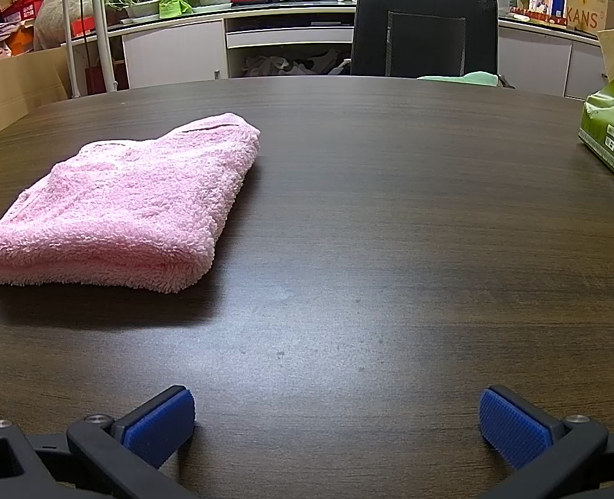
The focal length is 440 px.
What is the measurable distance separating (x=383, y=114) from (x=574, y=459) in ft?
1.36

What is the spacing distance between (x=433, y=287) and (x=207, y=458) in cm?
13.0

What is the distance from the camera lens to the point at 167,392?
0.12m

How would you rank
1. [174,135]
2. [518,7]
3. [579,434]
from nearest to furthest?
[579,434] → [174,135] → [518,7]

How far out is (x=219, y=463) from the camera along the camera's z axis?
0.443ft

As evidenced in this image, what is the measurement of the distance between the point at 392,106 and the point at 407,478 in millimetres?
412

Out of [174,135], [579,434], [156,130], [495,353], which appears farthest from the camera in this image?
[156,130]

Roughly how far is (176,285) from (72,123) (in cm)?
43.3

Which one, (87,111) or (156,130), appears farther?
(87,111)

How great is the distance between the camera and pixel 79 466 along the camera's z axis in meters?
0.08

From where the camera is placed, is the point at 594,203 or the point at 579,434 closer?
the point at 579,434

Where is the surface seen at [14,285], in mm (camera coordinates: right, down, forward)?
(-175, 17, 222)

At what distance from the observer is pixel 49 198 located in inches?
10.21

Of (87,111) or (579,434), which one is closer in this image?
(579,434)

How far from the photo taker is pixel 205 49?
1.48 meters

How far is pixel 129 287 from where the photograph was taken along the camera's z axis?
8.52 inches

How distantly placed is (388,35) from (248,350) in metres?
1.31

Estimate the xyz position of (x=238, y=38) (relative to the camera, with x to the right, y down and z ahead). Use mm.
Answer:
(-258, -770, 1468)

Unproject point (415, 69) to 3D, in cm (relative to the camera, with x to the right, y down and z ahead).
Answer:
(33.0, -57.2, 128.3)

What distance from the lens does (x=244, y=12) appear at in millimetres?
1403

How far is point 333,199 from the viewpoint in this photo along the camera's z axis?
28.2 centimetres

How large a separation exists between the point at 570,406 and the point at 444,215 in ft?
0.48

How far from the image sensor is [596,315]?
18.2 centimetres
